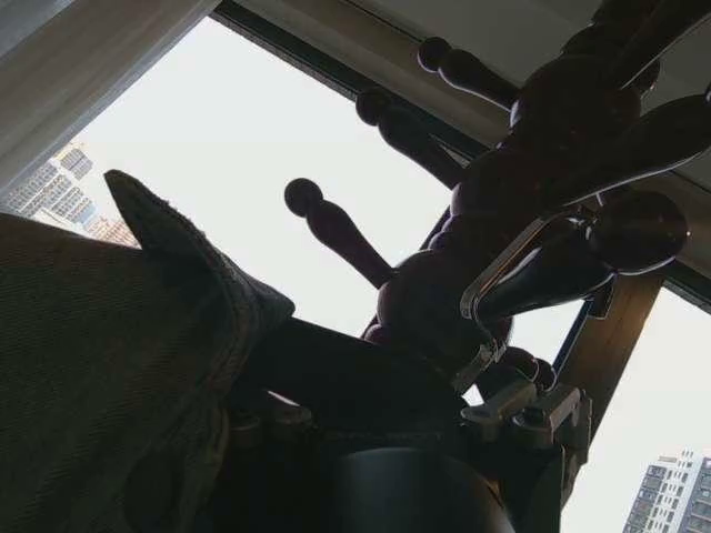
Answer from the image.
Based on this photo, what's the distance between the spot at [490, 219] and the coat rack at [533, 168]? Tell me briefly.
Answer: From the spot at [490, 219] to the coat rack at [533, 168] it is 49 millimetres.
